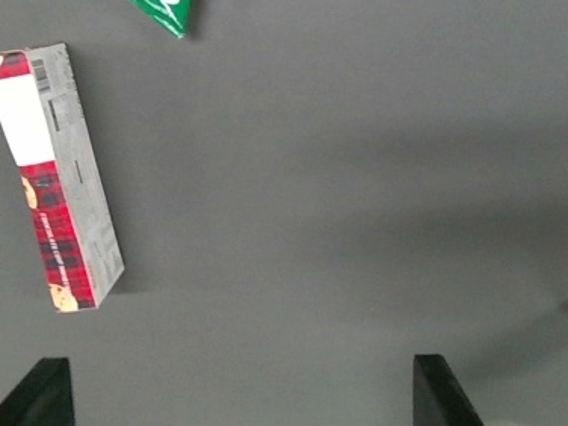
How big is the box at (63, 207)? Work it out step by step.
Actual size: about 23.5 cm
Opposite edges: (22, 50), (91, 309)
Size in the image = sqrt((91 - 22)^2 + (309 - 50)^2) = 268 px
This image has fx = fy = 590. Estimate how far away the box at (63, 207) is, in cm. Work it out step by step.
Distance from the camera = focal length * actual size / size in the image = 590 * 23.5 / 268 = 51.7 cm
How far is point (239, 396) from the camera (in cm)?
65.0
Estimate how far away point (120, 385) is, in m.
0.66
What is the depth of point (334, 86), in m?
0.54
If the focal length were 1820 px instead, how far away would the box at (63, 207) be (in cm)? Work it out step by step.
Distance from the camera = focal length * actual size / size in the image = 1820 * 23.5 / 268 = 159.6 cm
